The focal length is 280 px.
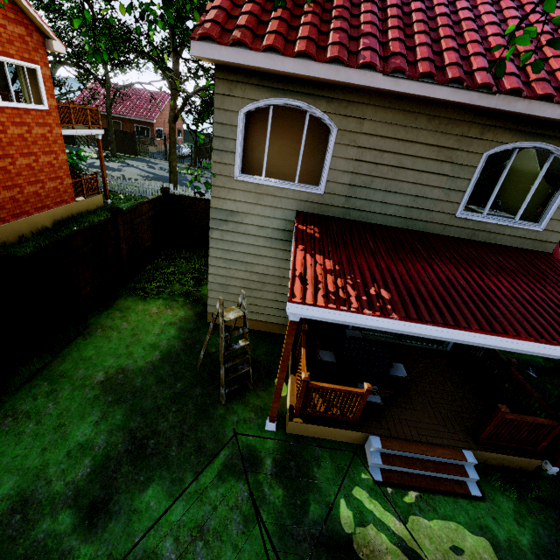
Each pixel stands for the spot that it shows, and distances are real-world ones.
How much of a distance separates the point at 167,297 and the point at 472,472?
28.1ft

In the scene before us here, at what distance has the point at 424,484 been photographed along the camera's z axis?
504cm

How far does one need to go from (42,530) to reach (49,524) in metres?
0.08

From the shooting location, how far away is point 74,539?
3764mm

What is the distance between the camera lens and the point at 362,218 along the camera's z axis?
6.43 meters

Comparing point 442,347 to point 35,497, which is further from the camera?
point 442,347

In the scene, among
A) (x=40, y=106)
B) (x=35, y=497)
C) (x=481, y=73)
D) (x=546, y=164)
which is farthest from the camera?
(x=40, y=106)

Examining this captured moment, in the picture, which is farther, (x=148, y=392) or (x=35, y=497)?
(x=148, y=392)

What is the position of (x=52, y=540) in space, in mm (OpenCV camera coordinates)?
(-3020, 3463, 3725)

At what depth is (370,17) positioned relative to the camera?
17.4 feet

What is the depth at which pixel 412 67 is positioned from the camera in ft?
16.0

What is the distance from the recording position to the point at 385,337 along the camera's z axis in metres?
8.04

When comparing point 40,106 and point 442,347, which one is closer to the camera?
point 442,347

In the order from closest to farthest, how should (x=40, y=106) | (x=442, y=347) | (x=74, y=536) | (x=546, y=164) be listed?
(x=74, y=536), (x=546, y=164), (x=442, y=347), (x=40, y=106)

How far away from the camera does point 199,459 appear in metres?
4.86

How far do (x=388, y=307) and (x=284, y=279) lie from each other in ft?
11.8

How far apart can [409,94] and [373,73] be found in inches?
32.2

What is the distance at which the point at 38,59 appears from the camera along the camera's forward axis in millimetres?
10234

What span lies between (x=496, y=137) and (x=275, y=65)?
177 inches

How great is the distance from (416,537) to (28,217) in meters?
15.0

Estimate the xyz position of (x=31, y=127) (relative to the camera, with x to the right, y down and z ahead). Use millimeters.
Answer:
(-9205, -5666, 10391)

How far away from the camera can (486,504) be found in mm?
4926

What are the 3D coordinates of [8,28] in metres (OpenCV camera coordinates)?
(-8.78, -8.13, 9.05)
